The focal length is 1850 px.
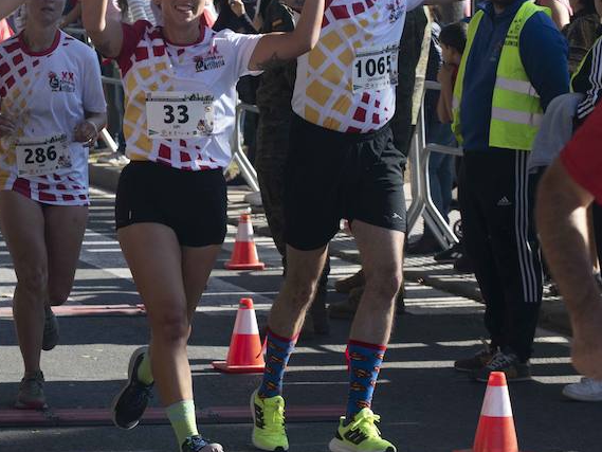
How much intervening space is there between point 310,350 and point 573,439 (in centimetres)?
217

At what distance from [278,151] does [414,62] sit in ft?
2.84

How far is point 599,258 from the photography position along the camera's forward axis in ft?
28.8

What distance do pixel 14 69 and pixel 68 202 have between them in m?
0.69

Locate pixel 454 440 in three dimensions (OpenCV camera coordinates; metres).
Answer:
(0.63, 0.89, 7.77)

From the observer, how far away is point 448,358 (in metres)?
9.77

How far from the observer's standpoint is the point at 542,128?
8439mm

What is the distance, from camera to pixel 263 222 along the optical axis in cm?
1496

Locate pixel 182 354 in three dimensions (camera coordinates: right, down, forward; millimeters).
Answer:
(-438, 473, 6835)

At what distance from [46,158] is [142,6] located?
1.80 meters

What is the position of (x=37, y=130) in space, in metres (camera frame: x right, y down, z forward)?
(-1.14, -0.41, 7.94)

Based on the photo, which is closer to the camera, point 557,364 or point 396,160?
point 396,160

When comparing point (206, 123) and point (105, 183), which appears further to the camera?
point (105, 183)

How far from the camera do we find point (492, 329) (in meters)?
9.28

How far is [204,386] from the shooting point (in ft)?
28.5

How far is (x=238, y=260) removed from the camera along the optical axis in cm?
1263

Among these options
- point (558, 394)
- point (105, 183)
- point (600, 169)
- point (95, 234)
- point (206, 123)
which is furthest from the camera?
point (105, 183)

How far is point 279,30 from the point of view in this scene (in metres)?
9.83

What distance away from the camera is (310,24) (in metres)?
7.00

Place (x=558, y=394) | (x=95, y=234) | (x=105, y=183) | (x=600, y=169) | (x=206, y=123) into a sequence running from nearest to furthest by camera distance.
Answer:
(x=600, y=169) < (x=206, y=123) < (x=558, y=394) < (x=95, y=234) < (x=105, y=183)

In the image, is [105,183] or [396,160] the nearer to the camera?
[396,160]

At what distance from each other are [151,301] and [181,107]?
777 mm

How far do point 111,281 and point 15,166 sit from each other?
157 inches
